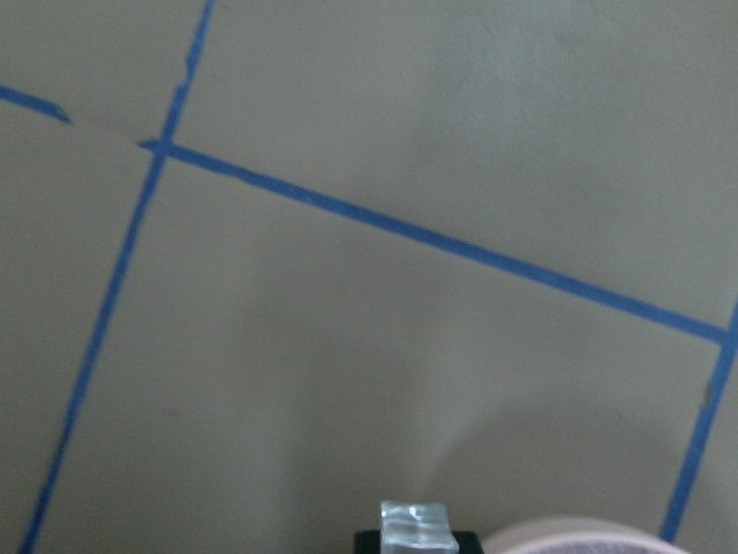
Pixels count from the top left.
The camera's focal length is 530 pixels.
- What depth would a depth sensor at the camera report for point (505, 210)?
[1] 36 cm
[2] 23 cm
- 1
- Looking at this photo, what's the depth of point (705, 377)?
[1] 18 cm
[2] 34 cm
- 2
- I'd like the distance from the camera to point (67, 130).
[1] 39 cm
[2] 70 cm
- 1
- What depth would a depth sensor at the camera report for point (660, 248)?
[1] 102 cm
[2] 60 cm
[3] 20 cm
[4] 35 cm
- 4
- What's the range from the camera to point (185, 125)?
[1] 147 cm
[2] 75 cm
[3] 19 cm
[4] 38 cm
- 4
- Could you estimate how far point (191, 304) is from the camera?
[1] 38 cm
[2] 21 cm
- 1
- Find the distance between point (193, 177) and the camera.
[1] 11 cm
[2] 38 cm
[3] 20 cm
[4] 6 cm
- 2
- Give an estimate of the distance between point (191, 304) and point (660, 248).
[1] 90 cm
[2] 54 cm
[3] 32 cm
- 3
